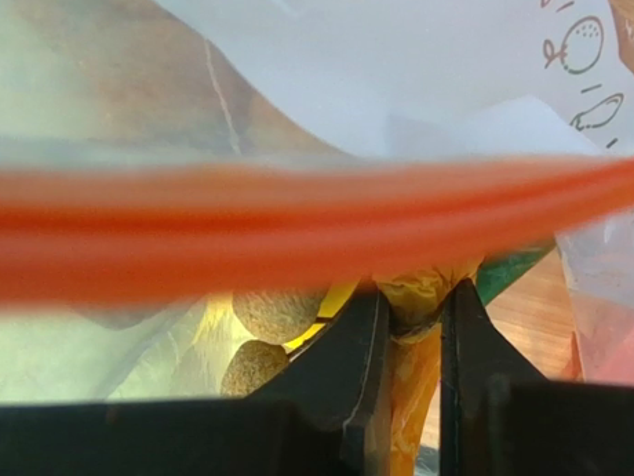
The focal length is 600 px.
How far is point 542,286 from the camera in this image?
0.30 meters

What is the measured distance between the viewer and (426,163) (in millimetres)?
119

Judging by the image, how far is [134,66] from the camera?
0.597 ft

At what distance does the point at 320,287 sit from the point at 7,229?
0.09m

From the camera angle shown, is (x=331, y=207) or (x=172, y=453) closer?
(x=172, y=453)

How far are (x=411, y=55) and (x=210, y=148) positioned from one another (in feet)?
0.25

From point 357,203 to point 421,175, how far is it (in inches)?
0.55

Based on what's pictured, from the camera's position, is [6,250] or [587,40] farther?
[6,250]

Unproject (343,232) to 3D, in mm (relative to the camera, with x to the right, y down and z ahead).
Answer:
(6, -1, 117)

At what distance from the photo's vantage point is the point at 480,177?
0.383 ft

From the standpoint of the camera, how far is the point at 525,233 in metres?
0.12

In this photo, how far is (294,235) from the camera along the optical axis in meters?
0.12

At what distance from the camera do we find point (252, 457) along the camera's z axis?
4.0 centimetres

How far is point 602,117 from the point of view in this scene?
0.12 metres

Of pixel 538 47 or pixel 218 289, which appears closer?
pixel 538 47

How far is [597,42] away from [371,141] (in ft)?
0.17

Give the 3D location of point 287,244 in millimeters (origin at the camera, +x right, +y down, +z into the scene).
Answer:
(-5, 1, 123)
